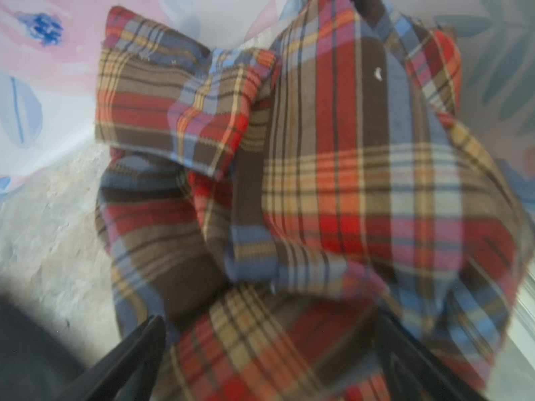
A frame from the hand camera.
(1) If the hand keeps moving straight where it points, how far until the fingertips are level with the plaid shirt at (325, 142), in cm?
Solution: 3.6 cm
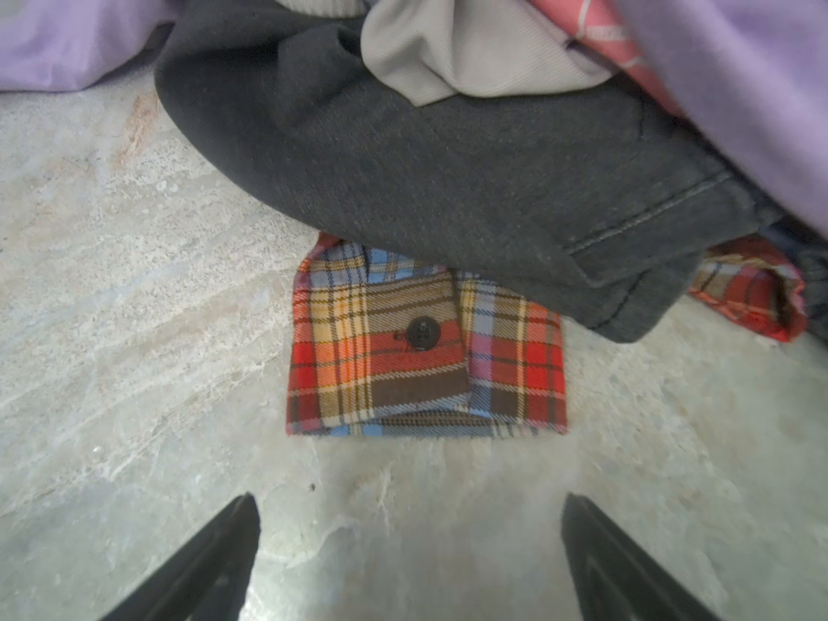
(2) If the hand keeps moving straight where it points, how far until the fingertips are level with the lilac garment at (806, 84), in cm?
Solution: 5.0 cm
